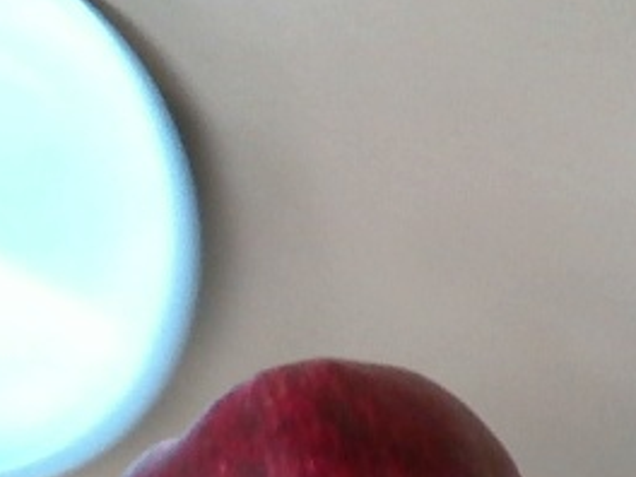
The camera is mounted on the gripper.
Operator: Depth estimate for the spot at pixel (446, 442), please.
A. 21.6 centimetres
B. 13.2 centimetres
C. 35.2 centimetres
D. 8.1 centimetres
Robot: B
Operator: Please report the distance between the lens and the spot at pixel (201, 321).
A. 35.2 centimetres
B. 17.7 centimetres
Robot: A
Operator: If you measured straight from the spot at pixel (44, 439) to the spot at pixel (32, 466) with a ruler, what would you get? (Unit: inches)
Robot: 0.5 inches
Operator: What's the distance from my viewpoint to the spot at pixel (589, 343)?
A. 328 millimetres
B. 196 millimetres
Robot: A
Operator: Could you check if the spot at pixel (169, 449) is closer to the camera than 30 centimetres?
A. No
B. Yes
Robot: B
